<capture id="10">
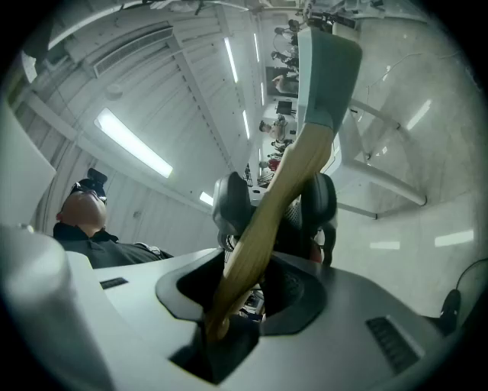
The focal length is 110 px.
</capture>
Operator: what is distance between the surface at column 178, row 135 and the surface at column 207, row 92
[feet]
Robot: 4.5
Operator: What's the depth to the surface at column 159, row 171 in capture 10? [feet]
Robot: 4.6
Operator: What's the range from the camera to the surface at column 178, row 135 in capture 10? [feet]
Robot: 6.4
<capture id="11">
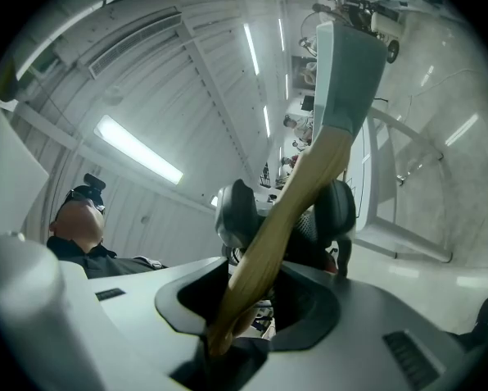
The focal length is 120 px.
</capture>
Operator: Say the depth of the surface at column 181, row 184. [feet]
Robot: 7.4
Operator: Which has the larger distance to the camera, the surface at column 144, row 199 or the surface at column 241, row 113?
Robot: surface at column 241, row 113
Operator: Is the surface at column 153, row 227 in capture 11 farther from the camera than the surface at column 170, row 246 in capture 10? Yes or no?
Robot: no
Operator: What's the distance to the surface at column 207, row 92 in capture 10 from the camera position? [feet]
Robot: 7.1
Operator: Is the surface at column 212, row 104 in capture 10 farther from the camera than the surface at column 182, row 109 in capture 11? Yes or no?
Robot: yes
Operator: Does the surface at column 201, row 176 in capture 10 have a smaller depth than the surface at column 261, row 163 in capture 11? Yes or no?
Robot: yes
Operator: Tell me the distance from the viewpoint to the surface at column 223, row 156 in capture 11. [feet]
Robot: 10.4
